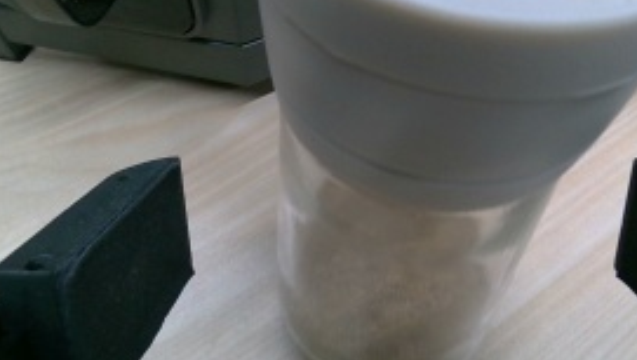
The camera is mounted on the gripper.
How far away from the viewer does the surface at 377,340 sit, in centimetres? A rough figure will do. about 11 centimetres
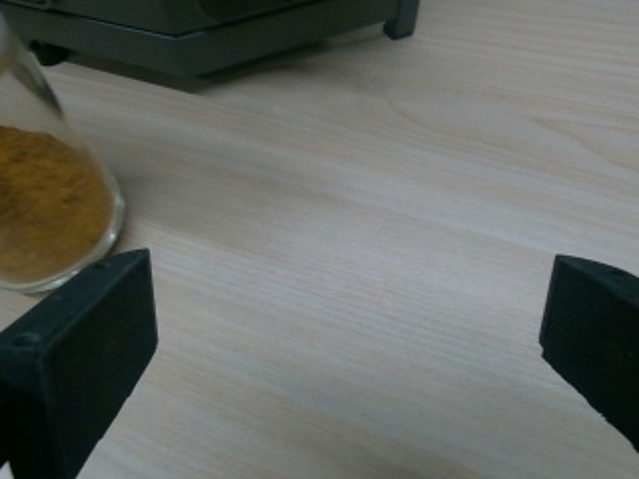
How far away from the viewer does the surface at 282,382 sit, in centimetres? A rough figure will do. about 10 centimetres
